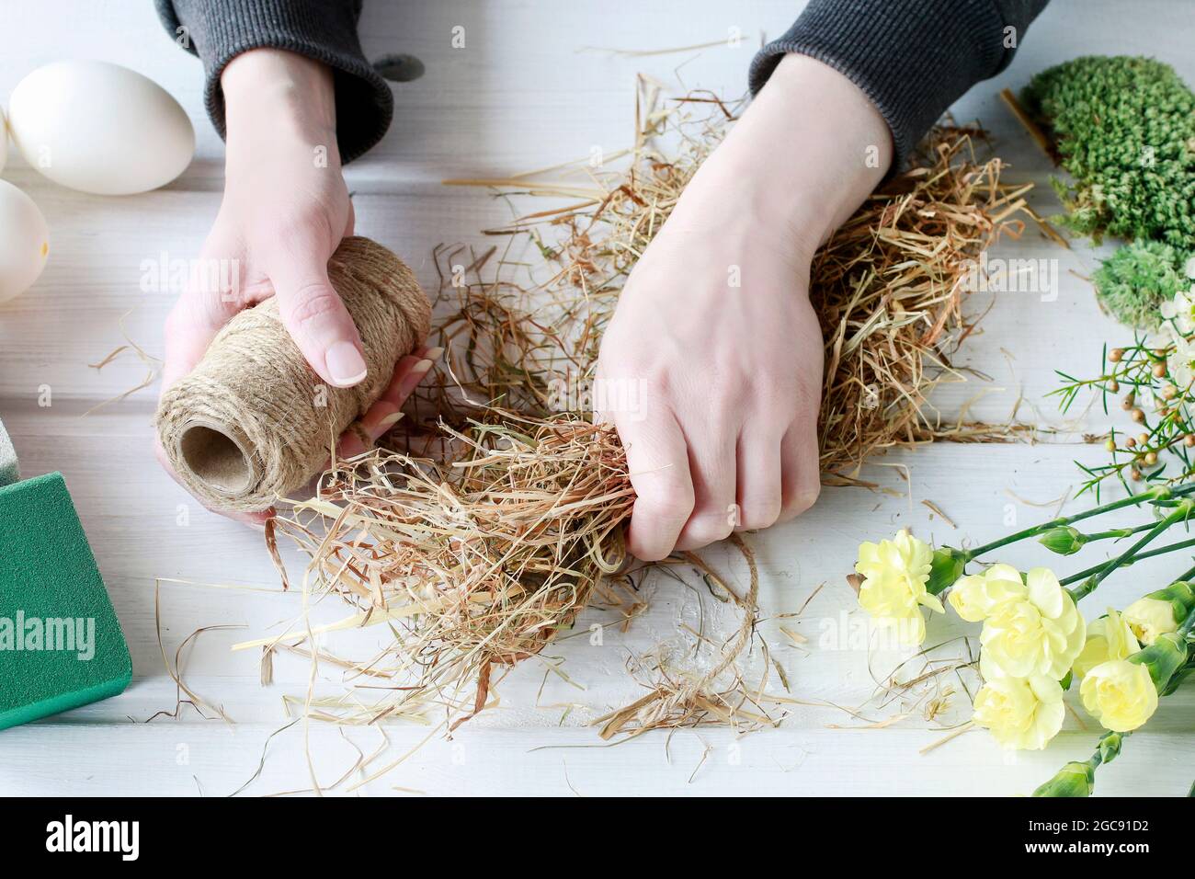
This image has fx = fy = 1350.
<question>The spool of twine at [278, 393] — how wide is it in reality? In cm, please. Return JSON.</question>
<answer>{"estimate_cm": 4.7}</answer>
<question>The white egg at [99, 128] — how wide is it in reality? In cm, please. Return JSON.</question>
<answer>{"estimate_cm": 4.4}</answer>
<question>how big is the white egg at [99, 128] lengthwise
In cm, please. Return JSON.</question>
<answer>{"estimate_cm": 6.6}</answer>
